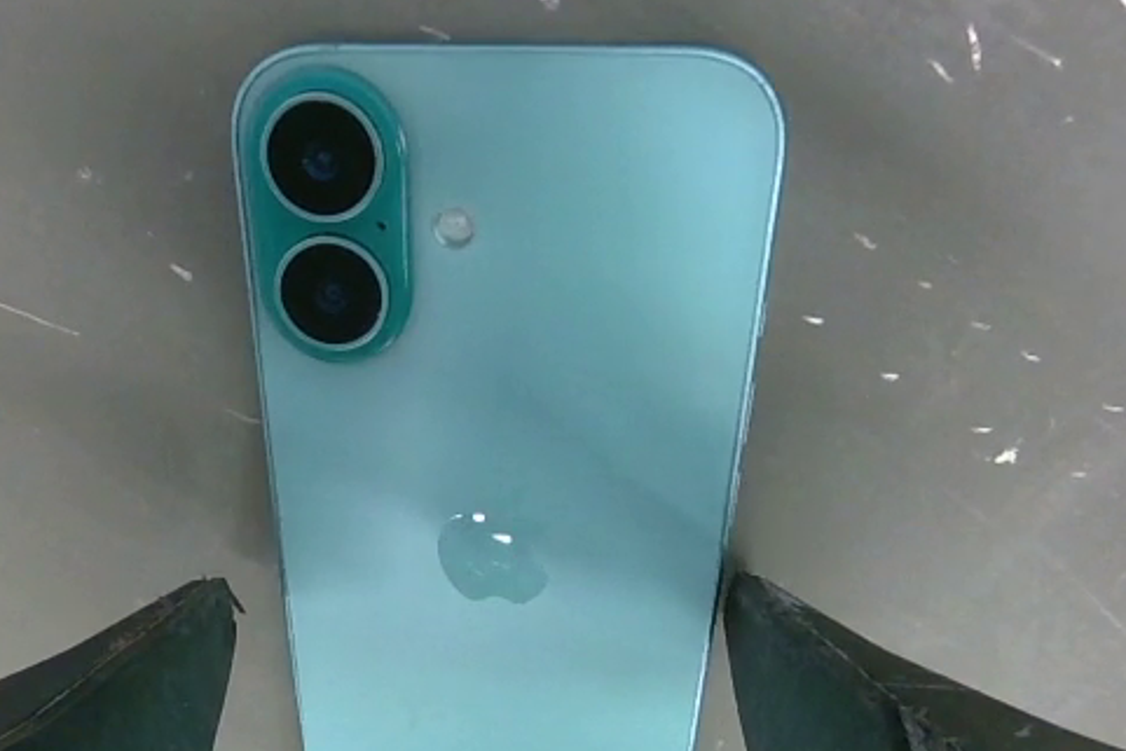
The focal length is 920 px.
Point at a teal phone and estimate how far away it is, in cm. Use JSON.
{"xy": [506, 244], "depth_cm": 12.2}
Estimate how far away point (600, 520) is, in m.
0.142
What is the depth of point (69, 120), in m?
0.127
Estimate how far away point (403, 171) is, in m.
0.117
